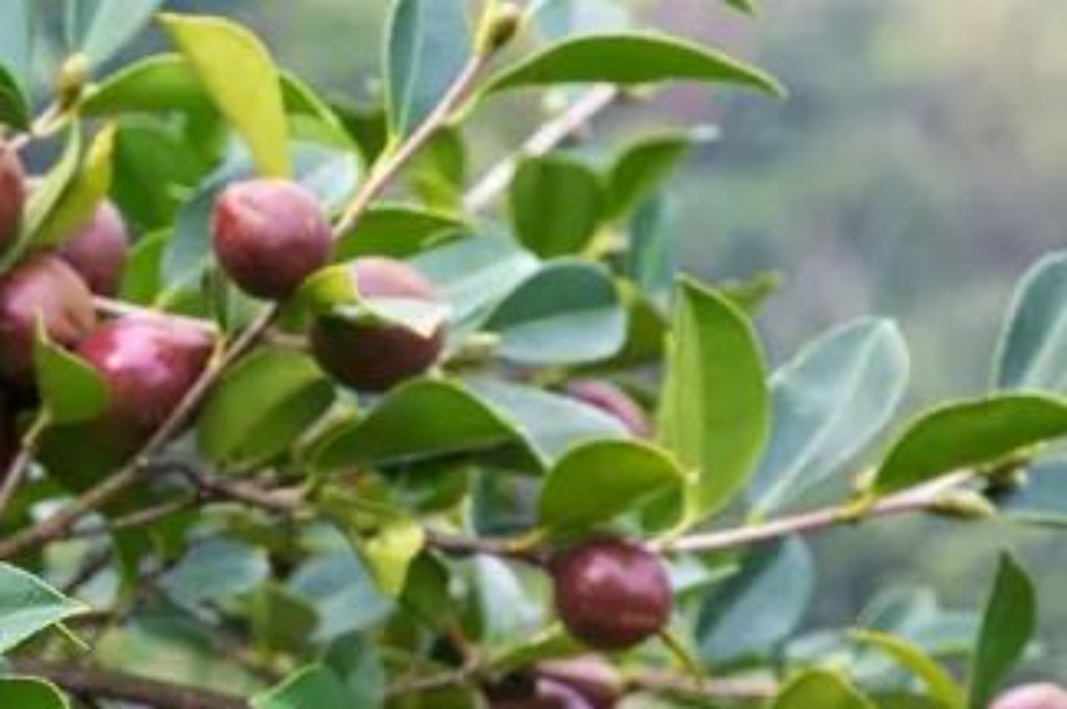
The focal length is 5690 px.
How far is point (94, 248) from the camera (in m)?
1.440
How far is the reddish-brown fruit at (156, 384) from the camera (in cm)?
139.6
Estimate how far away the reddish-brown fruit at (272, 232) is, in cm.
135.9
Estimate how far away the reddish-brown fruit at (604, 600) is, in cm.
142.1
